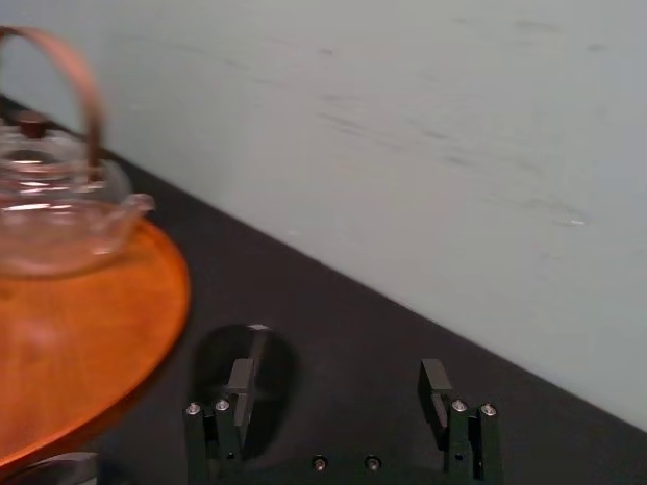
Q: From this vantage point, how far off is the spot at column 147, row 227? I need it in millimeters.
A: approximately 439 millimeters
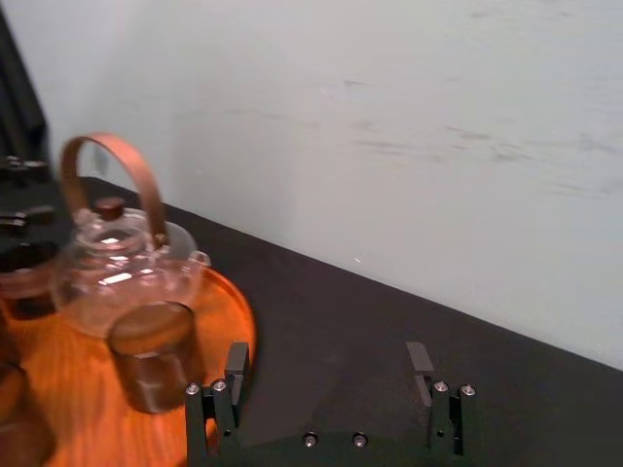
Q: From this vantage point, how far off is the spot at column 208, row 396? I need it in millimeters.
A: approximately 149 millimeters
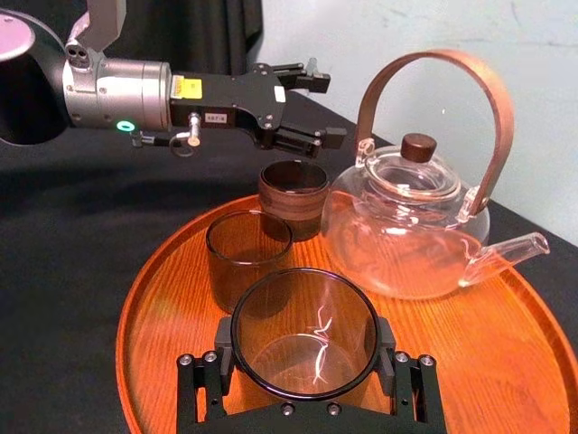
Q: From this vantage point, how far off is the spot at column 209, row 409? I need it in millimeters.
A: approximately 139 millimeters
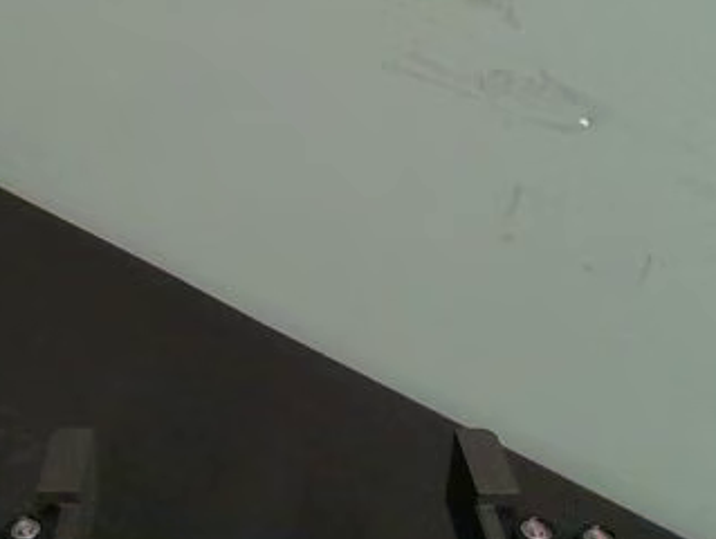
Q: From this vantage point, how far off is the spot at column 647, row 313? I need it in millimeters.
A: approximately 424 millimeters
